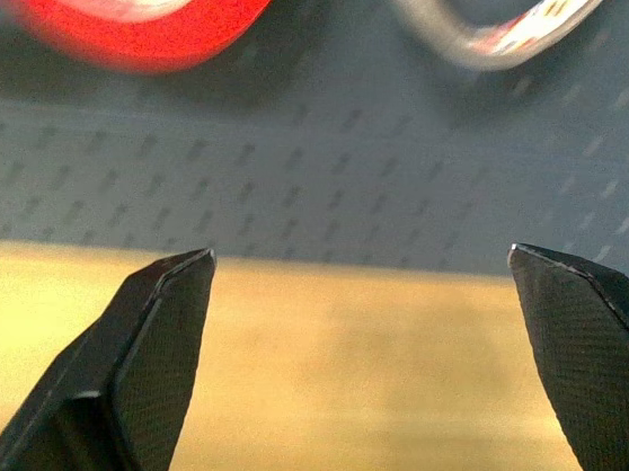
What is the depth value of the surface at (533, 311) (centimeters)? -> 9.2 centimeters.
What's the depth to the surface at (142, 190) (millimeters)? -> About 269 millimeters.
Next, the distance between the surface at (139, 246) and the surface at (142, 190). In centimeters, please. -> About 4.5 centimeters apart.
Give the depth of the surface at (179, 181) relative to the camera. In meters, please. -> Around 0.263 meters.
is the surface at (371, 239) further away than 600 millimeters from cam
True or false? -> False
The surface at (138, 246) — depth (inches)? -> I'd estimate 11.6 inches.
